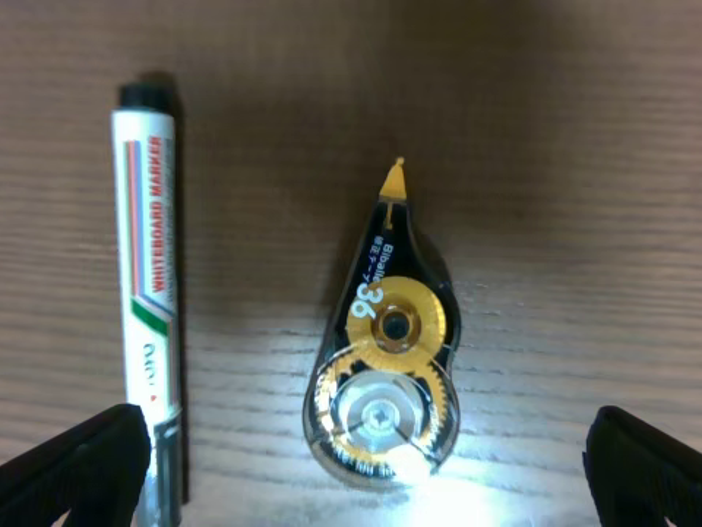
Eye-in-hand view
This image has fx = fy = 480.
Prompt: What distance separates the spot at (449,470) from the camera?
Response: 15.8 centimetres.

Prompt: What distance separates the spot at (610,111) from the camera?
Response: 13.9 centimetres.

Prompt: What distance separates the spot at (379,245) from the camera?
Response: 13.6 centimetres.

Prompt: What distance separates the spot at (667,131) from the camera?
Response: 13.9 centimetres.

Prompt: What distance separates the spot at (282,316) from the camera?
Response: 15.4 centimetres.

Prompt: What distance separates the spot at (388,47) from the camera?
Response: 14.1 centimetres.

